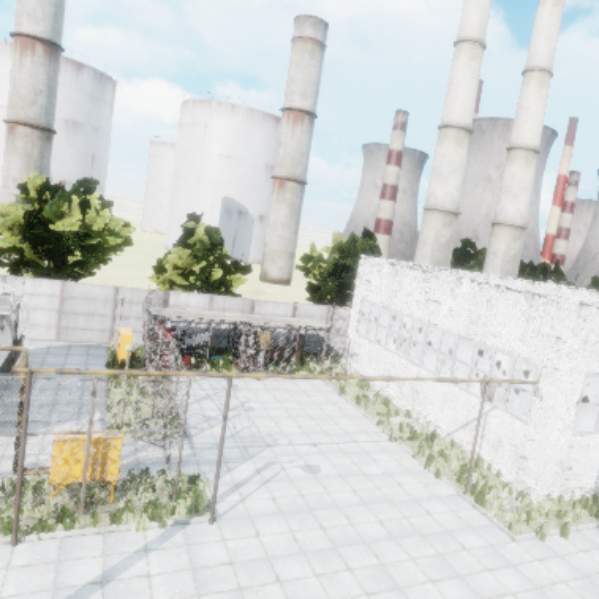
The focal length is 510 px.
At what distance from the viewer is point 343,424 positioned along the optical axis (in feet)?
80.4

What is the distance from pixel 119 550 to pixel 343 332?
23937mm

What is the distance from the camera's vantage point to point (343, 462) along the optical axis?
2031 cm

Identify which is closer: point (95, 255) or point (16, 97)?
point (95, 255)

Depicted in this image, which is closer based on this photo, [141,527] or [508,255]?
[141,527]

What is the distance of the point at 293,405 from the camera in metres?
26.3

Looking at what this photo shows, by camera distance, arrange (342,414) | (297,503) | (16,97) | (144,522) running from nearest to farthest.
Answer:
1. (144,522)
2. (297,503)
3. (342,414)
4. (16,97)

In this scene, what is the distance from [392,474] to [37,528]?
11802 millimetres

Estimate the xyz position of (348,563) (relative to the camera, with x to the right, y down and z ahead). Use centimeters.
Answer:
(144, 733, 1396)

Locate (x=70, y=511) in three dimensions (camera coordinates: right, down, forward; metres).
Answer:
(-6.24, 5.92, 15.09)

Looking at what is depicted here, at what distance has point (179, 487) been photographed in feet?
53.9

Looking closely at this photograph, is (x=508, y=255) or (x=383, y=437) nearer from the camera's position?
(x=383, y=437)

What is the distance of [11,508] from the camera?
15265 mm

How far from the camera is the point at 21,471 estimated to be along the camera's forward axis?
1339 cm

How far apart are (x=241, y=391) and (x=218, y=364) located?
459 cm

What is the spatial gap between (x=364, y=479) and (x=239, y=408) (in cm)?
818

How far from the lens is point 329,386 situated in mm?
30514

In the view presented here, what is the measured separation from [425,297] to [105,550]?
18.6 metres

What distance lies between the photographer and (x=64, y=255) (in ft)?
115

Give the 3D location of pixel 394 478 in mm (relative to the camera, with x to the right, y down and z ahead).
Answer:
(3789, 6967, 19359)

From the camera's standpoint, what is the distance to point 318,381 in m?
31.2

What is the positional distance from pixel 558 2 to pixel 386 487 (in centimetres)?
3950

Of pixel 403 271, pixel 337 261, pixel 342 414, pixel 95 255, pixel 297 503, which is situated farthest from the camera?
pixel 337 261
